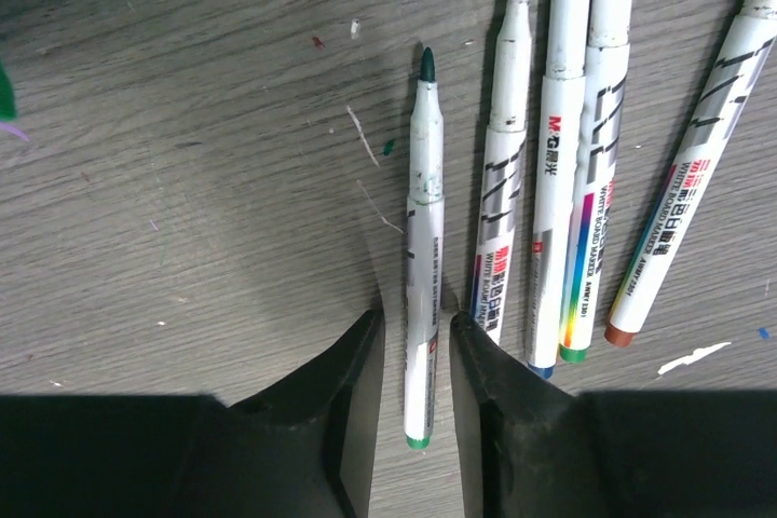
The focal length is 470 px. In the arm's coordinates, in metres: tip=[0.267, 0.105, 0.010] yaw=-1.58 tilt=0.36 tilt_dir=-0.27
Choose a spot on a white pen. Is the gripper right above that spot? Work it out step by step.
White pen: pixel (751, 32)
Spot straight below the gripper: (414, 321)
Error right in the image ~ 0.079 m
Error up in the image ~ 0.084 m
Image right, in the arm's axes = (cos(yaw), sin(yaw)) = (cos(-1.58), sin(-1.58)) = (-0.009, -1.000)
Image up, in the arm's axes = (-sin(yaw), cos(yaw)) = (1.000, -0.009)
Move = error right * image right + error up * image up = 0.079 * (-0.009, -1.000) + 0.084 * (1.000, -0.009) = (0.083, -0.080) m
Goal = tip + move = (0.267, 0.105) + (0.083, -0.080) = (0.350, 0.025) m
Length of the move = sqrt(0.083**2 + (-0.080)**2) = 0.115 m
Lined up (within 0.02 m)? 0.115 >= 0.02, so no
